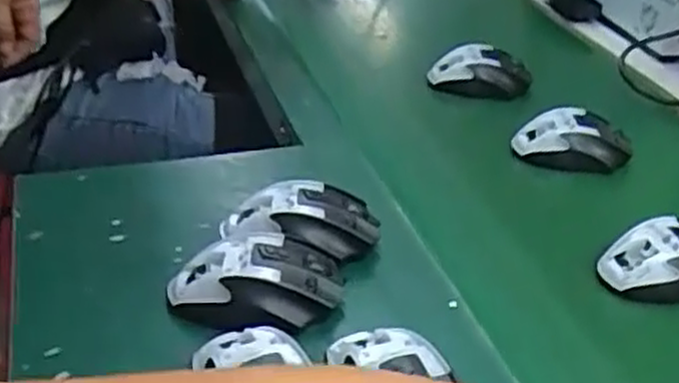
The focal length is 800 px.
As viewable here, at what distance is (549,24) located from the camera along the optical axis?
115.6cm

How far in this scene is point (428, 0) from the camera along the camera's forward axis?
1.277m

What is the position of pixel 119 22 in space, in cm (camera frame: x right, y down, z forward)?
(-32.3, -24.9, 123.1)

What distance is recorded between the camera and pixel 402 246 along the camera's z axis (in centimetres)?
61.7

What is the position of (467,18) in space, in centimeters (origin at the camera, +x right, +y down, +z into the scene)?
(20.1, -26.7, 124.1)

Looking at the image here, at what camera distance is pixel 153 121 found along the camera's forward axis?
114.4 centimetres

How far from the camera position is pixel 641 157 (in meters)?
0.828

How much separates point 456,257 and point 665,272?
20.7 cm

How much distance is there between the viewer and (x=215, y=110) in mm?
1242

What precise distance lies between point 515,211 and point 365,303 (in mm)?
235

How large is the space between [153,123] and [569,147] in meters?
0.612

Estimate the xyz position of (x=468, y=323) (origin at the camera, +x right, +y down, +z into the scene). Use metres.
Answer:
(0.095, 0.097, 0.576)

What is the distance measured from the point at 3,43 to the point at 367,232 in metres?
0.559

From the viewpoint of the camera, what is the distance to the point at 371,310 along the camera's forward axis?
57.7 cm

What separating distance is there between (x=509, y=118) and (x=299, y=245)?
465mm

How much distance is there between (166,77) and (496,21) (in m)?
0.499

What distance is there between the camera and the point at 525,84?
0.916 m

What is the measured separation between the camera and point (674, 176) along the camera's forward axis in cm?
83.2
